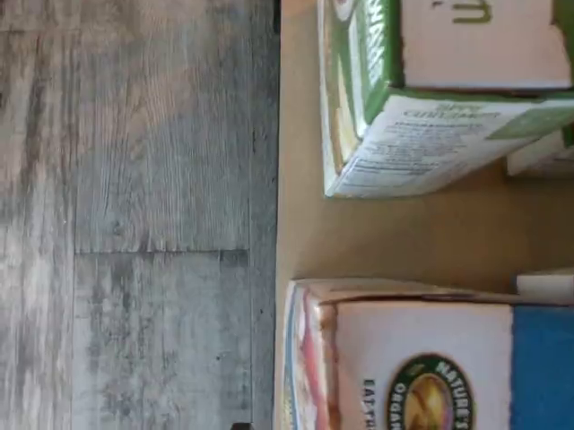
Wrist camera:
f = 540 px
distance from camera to point (221, 40): 427 millimetres
point (376, 267) z distance from camera: 327 millimetres
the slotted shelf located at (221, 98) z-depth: not found
tan shelf pixel: (404, 233)
